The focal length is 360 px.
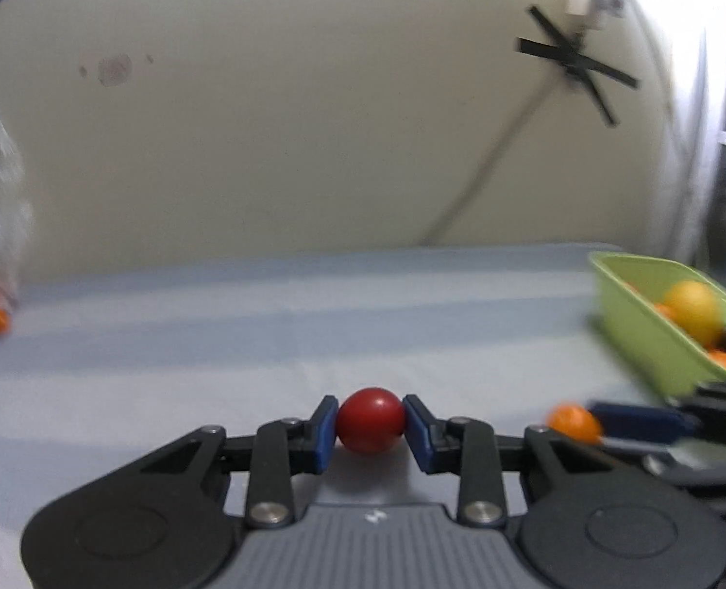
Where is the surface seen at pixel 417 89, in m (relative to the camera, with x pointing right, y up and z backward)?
(0.057, 0.220, -0.340)

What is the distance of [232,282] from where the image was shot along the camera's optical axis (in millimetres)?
291

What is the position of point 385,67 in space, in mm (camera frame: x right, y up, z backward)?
(22, 237, -322)

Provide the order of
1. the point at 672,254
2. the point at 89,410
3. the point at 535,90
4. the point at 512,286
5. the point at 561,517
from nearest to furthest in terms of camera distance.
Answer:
the point at 561,517
the point at 89,410
the point at 512,286
the point at 535,90
the point at 672,254

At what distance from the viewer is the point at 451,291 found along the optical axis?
295 millimetres

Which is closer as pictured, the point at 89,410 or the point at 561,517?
the point at 561,517

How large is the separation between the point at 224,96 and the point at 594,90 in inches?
18.03

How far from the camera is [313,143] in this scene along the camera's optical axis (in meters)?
0.35

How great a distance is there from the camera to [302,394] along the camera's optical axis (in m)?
0.18

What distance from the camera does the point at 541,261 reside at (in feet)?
1.24

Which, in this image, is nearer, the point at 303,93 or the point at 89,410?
the point at 89,410

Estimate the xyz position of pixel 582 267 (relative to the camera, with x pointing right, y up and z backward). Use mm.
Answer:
(261, 37, -377)

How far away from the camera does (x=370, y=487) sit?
0.447ft

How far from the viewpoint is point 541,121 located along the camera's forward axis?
1.237 feet

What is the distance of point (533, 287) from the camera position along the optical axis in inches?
12.36

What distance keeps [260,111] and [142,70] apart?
143 millimetres

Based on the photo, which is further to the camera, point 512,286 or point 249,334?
point 512,286

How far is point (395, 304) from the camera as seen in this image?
272mm

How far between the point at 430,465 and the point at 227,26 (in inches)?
15.44

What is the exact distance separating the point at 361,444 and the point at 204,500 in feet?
0.25

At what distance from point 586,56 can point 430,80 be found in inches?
9.30

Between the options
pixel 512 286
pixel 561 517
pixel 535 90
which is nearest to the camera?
pixel 561 517

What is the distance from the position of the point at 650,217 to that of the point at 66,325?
2.621ft
